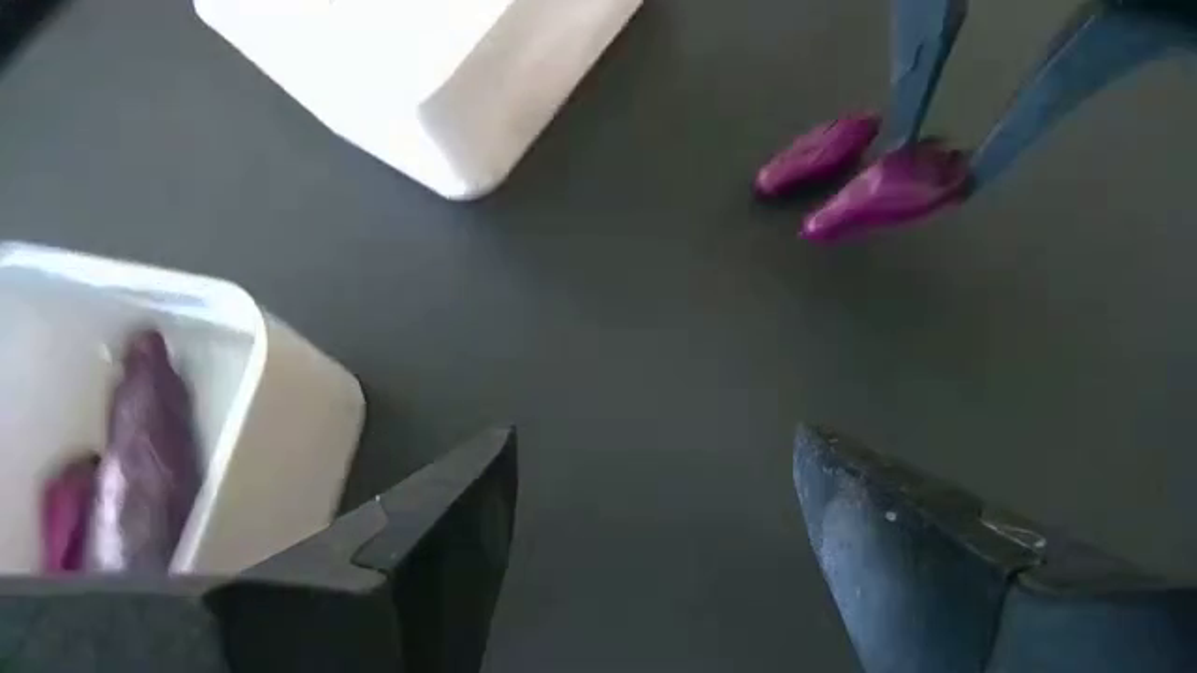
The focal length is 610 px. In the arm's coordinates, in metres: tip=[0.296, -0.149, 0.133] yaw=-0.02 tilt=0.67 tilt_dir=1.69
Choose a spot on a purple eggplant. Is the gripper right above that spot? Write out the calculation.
Purple eggplant: at (146, 479)
Where the gripper would land: (667, 498)
Error right in the image ≈ -0.208 m
Error up in the image ≈ 0.006 m
Image right, in the arm's axes = (cos(yaw), sin(yaw)) = (cos(-0.02), sin(-0.02)) = (1.000, -0.020)
Image up, in the arm's axes = (-sin(yaw), cos(yaw)) = (0.020, 1.000)
Move = error right × image right + error up × image up = -0.208 × (1.000, -0.020) + 0.006 × (0.020, 1.000) = (-0.208, 0.010) m
Target = tip + move = (0.296, -0.149) + (-0.208, 0.010) = (0.088, -0.139) m
Length of the move = √((-0.208)² + 0.010²) = 0.208 m
Lined up (within 0.02 m)? 0.208 ≥ 0.02, so no
